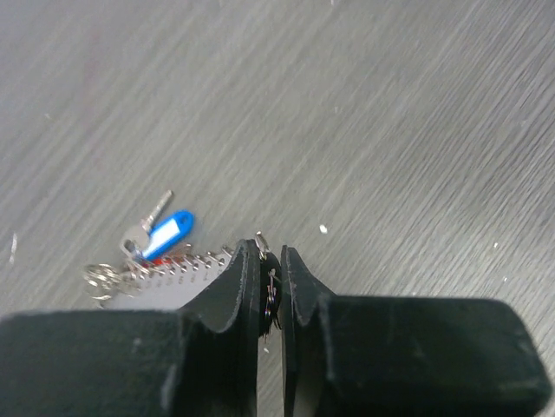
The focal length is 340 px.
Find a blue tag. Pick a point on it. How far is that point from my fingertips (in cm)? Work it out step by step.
Where the fingertips would meet: pixel (270, 252), depth: about 14.9 cm
Blue tag: pixel (174, 228), depth: about 22.3 cm
Ahead = object depth - fingertip depth = 22.3 - 14.9 = 7.4 cm
Right of the fingertips: about -6.5 cm
Down from the fingertips: about -0.7 cm
Straight-line distance = sqrt(ahead^2 + right^2 + down^2) = sqrt(7.4^2 + (-6.5)^2 + (-0.7)^2) = 9.9 cm
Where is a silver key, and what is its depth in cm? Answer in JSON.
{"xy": [135, 241], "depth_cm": 23.8}
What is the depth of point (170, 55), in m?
0.27
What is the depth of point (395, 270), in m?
0.20
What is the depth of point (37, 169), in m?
0.27
